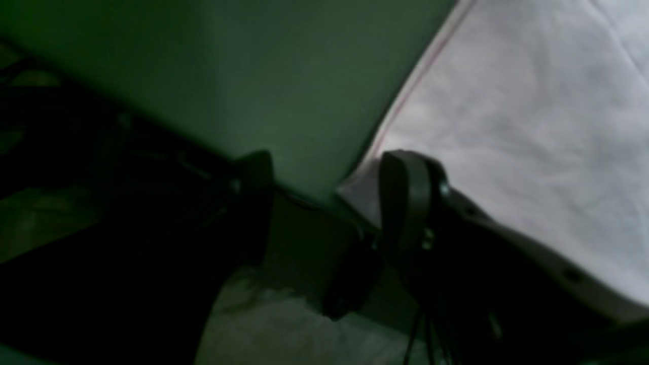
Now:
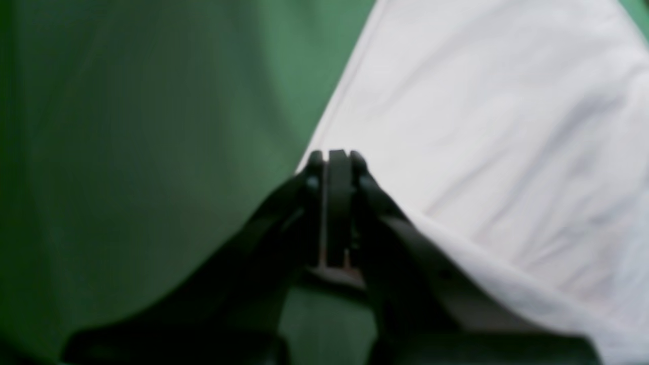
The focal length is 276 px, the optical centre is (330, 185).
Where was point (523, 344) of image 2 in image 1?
on the gripper
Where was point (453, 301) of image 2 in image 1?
on the gripper
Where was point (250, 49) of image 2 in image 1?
out of view
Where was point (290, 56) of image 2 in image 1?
out of view
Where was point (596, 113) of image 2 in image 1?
out of view
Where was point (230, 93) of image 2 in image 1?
out of view
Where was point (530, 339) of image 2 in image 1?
on the gripper
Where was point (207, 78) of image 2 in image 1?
out of view
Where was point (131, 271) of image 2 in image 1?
[286, 13]
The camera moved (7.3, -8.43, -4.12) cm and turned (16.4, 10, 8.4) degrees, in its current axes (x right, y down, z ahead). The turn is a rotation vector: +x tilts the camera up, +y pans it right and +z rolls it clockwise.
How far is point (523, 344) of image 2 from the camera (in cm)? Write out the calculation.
Same point in image 1: it moves with the camera, so can't triangulate
Depth by eye ≈ 3.9 cm
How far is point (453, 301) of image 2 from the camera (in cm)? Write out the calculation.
Same point in image 1: it moves with the camera, so can't triangulate
Depth by eye ≈ 5.5 cm
